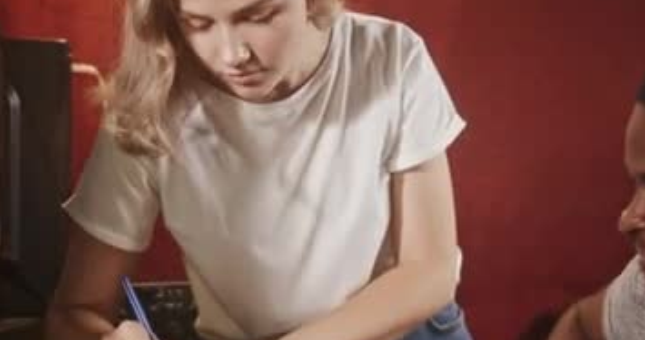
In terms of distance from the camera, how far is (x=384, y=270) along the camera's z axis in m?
1.21

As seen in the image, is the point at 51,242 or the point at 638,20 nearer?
the point at 638,20

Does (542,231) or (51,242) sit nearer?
(542,231)

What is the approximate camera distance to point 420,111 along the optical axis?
1177mm

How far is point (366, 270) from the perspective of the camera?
1.22m

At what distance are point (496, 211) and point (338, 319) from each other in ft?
0.70

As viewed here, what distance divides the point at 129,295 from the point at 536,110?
0.50 m

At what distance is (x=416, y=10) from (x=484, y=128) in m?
0.14

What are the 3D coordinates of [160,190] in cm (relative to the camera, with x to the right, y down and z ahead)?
(-18, 2, 126)

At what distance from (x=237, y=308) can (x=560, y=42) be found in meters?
0.46

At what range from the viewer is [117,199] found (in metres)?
1.29

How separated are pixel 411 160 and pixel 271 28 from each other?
208 mm

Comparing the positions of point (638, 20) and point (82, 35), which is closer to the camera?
point (638, 20)

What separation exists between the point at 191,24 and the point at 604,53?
437 mm

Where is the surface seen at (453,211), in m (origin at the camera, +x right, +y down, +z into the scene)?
(0.14, 0.04, 1.16)

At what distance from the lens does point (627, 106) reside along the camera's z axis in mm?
1059

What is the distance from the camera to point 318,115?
123cm

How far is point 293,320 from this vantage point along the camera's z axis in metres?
1.24

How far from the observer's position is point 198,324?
126cm

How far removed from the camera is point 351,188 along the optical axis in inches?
47.7

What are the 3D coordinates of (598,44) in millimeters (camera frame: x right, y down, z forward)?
(267, -121, 1079)
